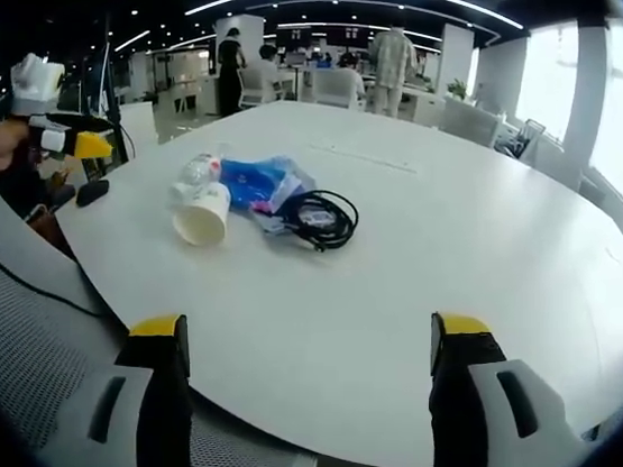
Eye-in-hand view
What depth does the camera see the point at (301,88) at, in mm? 3484 mm or so.
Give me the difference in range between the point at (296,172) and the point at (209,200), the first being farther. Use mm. Roughly 156 mm farther from the camera.
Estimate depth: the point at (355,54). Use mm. Looks like 2207 mm.
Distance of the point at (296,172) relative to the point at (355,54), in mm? 2731 mm
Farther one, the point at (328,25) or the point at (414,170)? The point at (328,25) is further away.
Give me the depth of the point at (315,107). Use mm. It's roughly 1046 mm from the lens.
